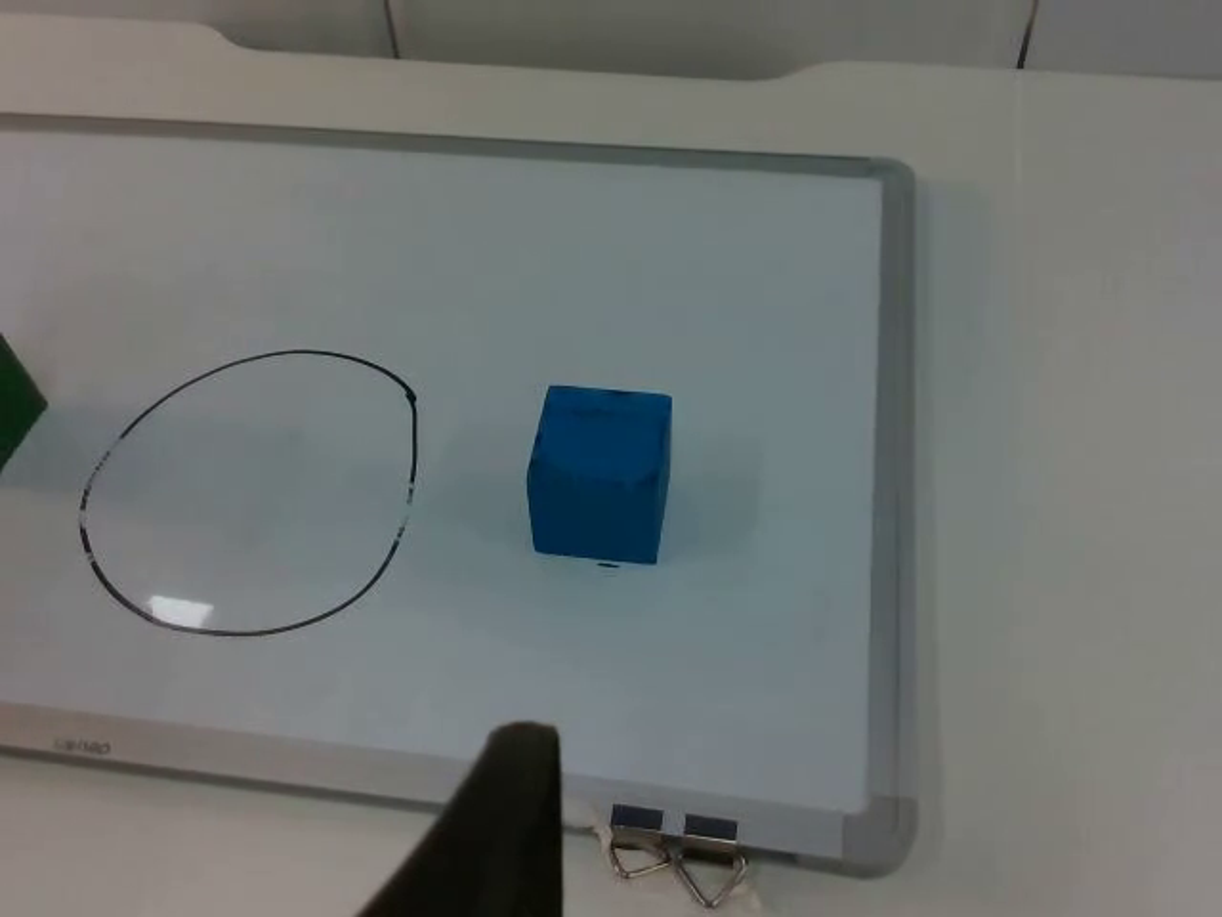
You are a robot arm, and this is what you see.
Numbering them 1 and 2 from the left in this photo, which gets number 1, the black drawn circle or the blue cube near (600, 459)? Answer: The black drawn circle.
In a horizontally flipped, selfie-style version of this photo, is the black drawn circle on the left or right? Answer: Right.
